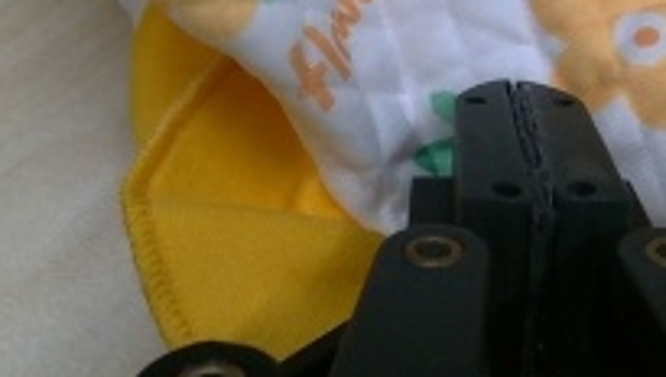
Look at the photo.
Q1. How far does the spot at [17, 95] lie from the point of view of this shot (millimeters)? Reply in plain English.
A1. Around 130 millimetres.

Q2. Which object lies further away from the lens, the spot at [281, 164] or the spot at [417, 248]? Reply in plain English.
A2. The spot at [281, 164] is deeper.

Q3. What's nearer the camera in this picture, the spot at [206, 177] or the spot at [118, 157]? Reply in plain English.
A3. The spot at [206, 177], it seems.

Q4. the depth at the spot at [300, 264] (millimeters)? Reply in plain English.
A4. Depth: 94 millimetres.

